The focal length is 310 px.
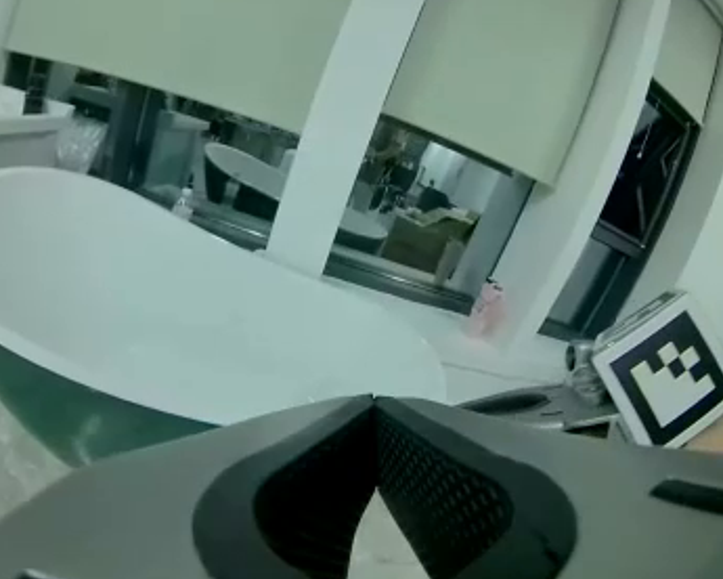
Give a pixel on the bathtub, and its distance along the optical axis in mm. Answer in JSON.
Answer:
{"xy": [133, 307], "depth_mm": 910}

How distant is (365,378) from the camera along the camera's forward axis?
1015 mm

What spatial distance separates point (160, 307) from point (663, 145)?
247.2cm

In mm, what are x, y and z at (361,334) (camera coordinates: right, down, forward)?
(-1, 149, 1048)

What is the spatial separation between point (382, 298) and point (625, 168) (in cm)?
147.3

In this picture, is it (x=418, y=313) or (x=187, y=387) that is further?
(x=418, y=313)

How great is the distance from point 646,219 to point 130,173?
265.9cm

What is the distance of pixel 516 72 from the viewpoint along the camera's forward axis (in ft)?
3.003

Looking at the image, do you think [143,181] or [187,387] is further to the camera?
[143,181]

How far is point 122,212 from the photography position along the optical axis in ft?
2.776

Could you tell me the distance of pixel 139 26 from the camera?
0.774m

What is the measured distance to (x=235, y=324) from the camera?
102.9 centimetres

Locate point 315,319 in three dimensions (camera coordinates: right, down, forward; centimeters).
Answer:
(-15.4, 10.3, 106.5)

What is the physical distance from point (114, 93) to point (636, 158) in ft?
8.252

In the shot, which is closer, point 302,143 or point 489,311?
point 302,143

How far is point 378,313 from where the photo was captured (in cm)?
105.6

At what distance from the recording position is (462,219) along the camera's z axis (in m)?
1.490

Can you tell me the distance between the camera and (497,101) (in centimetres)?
96.7
